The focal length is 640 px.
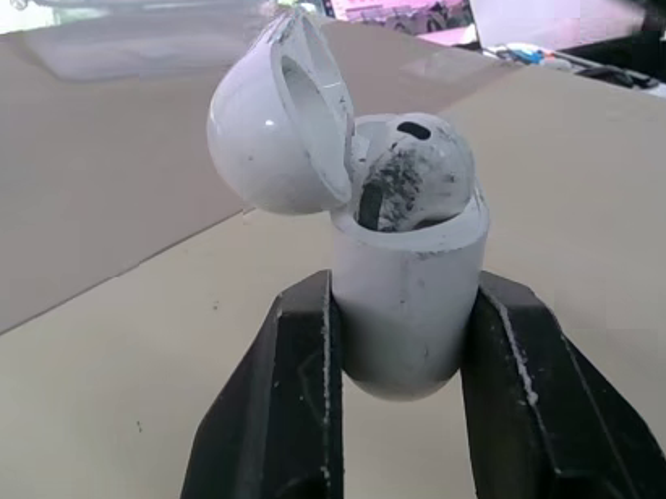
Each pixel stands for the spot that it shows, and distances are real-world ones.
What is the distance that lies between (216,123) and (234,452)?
36mm

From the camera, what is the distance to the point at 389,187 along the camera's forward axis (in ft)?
0.25

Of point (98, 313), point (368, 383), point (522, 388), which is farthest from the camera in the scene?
point (98, 313)

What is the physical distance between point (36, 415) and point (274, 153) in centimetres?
17.1

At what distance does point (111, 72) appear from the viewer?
483 mm

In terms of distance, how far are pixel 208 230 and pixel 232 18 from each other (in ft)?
0.92

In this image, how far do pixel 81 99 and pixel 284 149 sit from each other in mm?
419

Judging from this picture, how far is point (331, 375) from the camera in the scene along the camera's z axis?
0.229 feet

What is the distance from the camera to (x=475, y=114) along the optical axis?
1.569ft

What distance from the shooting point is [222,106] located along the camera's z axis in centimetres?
7.2

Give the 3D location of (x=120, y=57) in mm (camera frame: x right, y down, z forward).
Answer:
(-159, -144, 482)

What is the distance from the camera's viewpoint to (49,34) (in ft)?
1.50

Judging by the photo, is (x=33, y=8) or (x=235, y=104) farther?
(x=33, y=8)

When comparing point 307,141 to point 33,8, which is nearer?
point 307,141

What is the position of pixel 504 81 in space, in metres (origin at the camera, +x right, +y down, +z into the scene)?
(0.152, -0.147, 0.560)

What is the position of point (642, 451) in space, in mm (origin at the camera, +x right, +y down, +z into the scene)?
(31, 20, 63)

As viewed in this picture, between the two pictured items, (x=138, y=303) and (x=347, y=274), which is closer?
(x=347, y=274)

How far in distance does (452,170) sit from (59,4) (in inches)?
17.54

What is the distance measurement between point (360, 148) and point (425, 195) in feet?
0.04

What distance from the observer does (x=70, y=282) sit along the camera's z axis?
263mm

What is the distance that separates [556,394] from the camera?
0.07 m

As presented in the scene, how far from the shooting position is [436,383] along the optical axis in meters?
0.09

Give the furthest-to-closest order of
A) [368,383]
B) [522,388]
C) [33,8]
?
[33,8]
[368,383]
[522,388]
